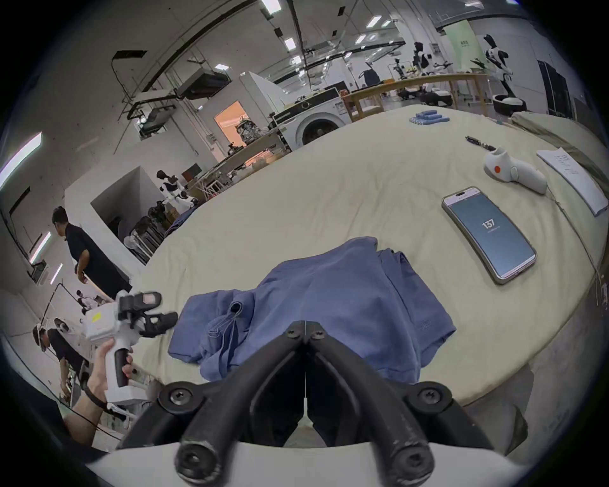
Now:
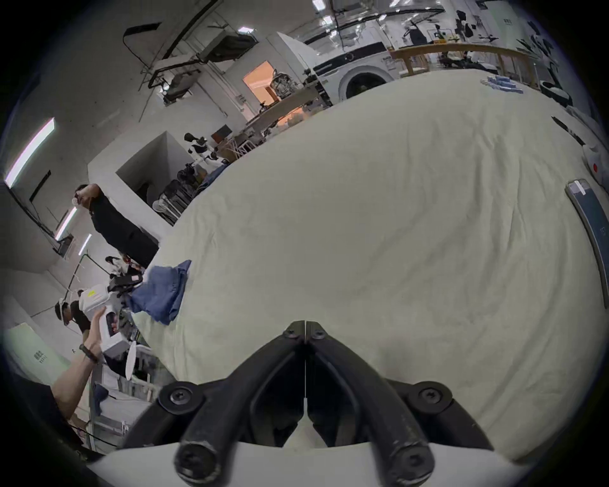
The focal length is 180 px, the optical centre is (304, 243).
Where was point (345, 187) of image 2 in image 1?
[274, 232]
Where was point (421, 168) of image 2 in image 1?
[321, 215]
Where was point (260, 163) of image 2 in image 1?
[223, 210]
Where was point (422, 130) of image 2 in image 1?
[334, 182]
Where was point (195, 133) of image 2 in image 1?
[167, 171]
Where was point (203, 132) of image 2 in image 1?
[174, 170]
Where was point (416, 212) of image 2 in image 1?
[308, 246]
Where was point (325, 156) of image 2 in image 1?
[268, 207]
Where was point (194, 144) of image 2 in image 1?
[166, 181]
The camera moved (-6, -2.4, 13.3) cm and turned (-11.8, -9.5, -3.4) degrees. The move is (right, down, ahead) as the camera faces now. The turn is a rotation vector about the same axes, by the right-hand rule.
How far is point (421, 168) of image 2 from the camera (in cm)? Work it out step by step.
In image 1: (321, 215)
Lens distortion: too large to triangulate
Depth ~ 19.5 cm
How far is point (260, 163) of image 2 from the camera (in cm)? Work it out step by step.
In image 1: (223, 210)
Lens distortion: too large to triangulate
Depth ~ 65.0 cm
